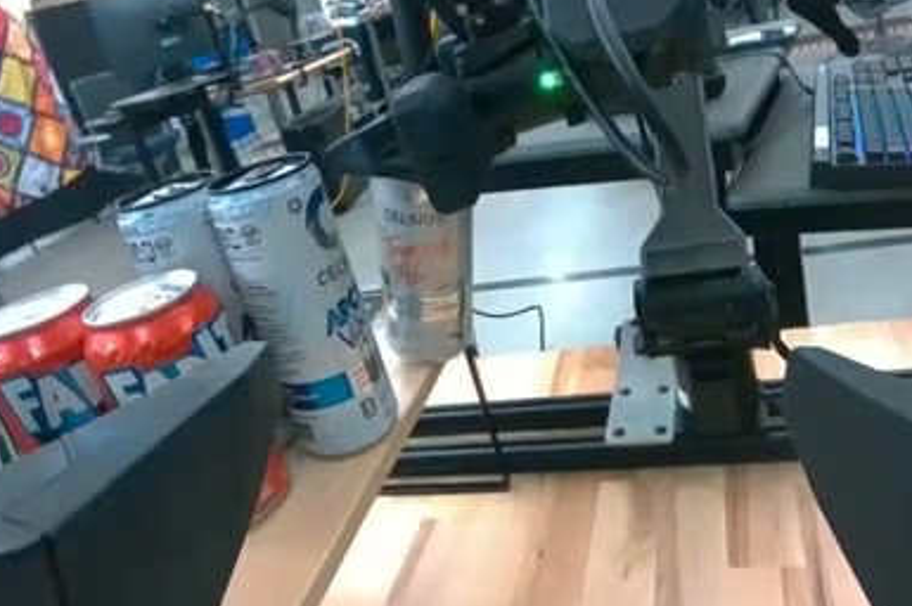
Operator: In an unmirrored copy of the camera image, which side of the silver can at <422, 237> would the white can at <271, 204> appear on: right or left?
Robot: Left
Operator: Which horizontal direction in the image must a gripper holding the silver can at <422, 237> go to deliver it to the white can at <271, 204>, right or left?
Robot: Left
